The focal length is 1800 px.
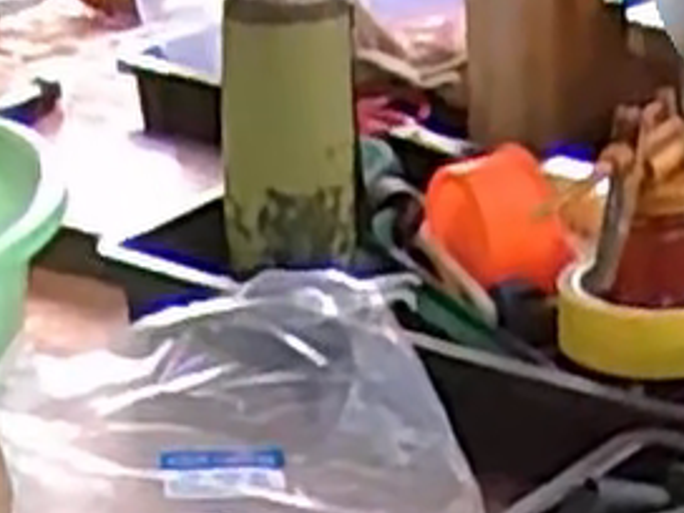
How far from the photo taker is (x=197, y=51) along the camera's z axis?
48.77 inches

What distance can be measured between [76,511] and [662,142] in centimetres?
31.8

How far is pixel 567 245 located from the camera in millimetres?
939

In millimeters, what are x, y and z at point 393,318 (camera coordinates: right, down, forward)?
(23, 28, 811)

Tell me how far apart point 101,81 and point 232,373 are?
2.047ft

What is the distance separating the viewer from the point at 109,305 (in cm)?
103.8

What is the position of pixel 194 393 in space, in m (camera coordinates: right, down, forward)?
(-0.064, 0.060, 0.787)

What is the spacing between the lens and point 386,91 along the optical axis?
1157mm

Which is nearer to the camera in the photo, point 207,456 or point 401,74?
point 207,456

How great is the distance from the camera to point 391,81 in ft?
3.771

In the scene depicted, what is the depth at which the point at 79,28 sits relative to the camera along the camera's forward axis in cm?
151.7

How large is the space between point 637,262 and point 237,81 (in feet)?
0.709

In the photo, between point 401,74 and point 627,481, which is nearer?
point 627,481

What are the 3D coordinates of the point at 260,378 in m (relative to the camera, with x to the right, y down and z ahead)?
(-0.036, 0.053, 0.788)

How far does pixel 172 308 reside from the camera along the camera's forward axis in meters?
0.843

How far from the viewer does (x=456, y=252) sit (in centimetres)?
101.4

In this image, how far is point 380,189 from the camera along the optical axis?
0.991 meters

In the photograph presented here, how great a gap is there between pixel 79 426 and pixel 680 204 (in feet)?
0.987

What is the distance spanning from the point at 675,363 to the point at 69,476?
0.947 ft

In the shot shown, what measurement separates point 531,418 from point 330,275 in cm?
11.5
